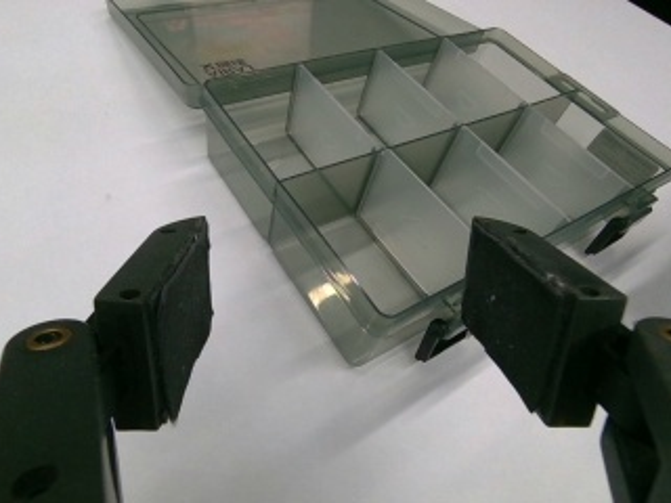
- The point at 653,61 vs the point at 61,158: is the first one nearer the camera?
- no
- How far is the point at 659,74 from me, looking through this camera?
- ~15.5 in
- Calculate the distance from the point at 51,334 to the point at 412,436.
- ~5.0 in
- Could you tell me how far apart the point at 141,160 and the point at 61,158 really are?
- ~1.4 in
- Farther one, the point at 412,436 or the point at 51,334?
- the point at 412,436
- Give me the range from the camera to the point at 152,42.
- ~9.4 in
